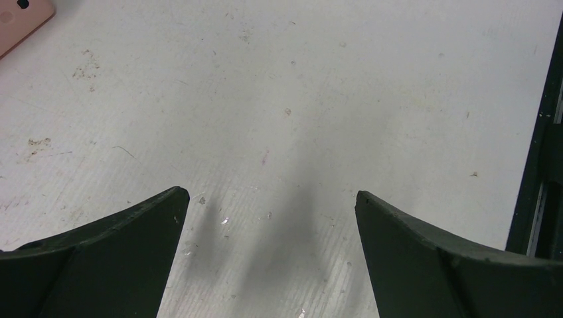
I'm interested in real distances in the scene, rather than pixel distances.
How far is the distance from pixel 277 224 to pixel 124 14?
21.2cm

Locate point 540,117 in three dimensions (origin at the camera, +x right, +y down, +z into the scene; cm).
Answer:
(22.0, -3.8, 24.0)

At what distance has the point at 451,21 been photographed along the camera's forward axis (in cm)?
25.6

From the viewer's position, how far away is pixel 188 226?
0.20m

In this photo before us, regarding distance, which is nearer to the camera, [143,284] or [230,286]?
[143,284]

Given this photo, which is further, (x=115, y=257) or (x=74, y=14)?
(x=74, y=14)

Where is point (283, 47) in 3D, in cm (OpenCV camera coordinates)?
(0.3, -9.6, 23.8)

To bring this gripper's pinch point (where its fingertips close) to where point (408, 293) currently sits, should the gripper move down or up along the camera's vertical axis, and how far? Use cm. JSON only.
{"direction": "down", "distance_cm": 2.3}

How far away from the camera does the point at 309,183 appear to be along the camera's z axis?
21.5 cm

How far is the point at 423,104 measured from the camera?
0.24 meters

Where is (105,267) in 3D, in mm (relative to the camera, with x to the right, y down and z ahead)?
(-50, 30, 82)

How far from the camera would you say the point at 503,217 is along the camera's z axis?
0.22 meters

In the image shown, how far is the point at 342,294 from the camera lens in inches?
7.84

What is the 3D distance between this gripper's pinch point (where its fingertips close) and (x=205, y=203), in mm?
76

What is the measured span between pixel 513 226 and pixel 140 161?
0.938ft

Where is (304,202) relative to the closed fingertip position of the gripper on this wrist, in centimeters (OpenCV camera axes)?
(2.3, 1.2, 6.2)

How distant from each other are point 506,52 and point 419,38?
0.262 feet

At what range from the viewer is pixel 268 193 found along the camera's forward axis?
21.1 centimetres

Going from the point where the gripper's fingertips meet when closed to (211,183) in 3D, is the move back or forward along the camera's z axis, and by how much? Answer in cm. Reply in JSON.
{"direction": "forward", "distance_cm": 6.0}

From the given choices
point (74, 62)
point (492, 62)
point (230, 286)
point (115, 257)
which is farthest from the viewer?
point (492, 62)

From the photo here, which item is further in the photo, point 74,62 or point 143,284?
point 74,62

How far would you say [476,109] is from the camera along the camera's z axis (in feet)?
0.78

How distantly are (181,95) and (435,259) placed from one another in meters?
0.20

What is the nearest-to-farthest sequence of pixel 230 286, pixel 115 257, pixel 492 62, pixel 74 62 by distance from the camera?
pixel 115 257 < pixel 230 286 < pixel 74 62 < pixel 492 62

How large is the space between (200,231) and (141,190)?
52 mm

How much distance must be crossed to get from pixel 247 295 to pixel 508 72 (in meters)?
0.28

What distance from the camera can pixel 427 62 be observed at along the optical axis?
245 millimetres
